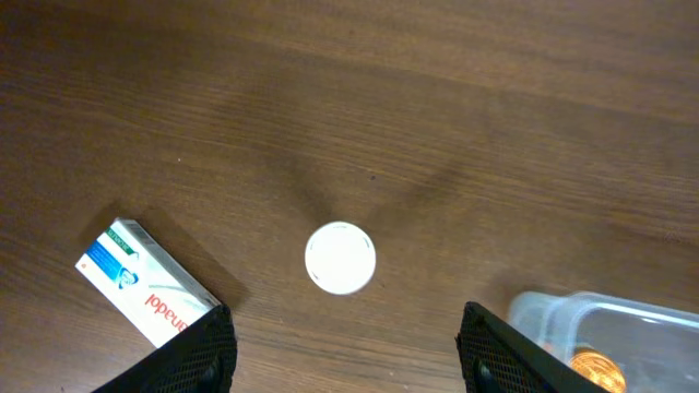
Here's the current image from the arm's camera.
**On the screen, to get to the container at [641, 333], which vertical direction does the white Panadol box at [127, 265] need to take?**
Down.

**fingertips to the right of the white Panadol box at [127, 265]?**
Yes.

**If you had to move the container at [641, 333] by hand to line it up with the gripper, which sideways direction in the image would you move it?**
Left.

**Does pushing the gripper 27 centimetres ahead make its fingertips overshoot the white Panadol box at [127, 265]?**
Yes.

